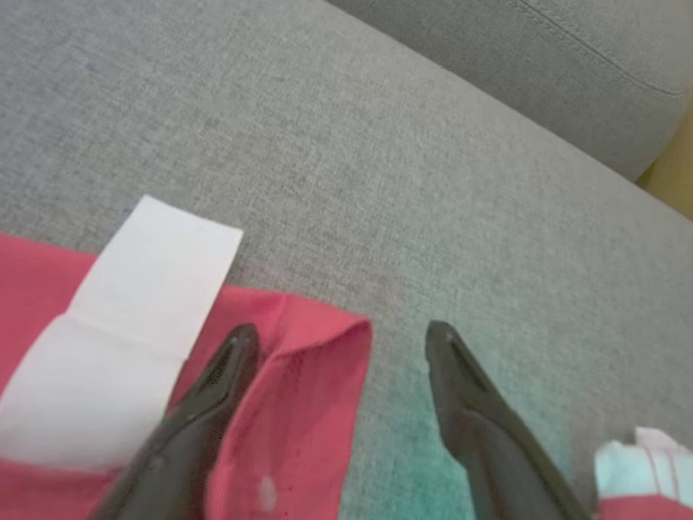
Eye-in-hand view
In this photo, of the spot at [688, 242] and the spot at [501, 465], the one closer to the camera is the spot at [501, 465].
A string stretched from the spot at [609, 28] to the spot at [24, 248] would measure 37 cm.
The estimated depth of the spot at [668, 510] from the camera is 9 cm.
